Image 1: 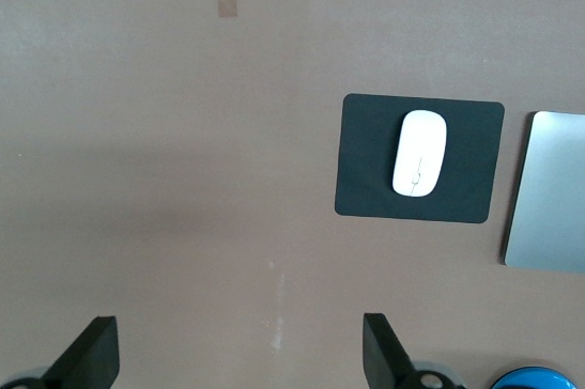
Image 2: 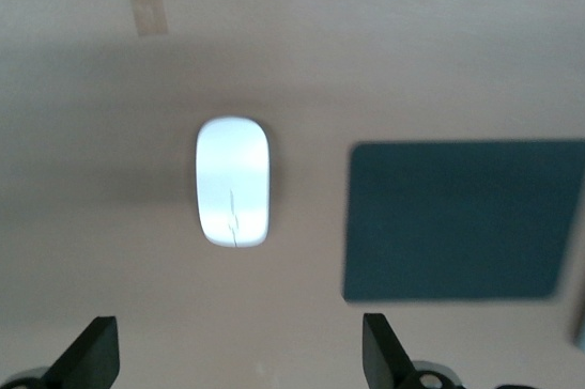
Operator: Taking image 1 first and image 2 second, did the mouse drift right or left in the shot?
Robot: Left.
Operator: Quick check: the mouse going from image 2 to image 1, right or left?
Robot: Right.
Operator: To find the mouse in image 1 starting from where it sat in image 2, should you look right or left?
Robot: Right.
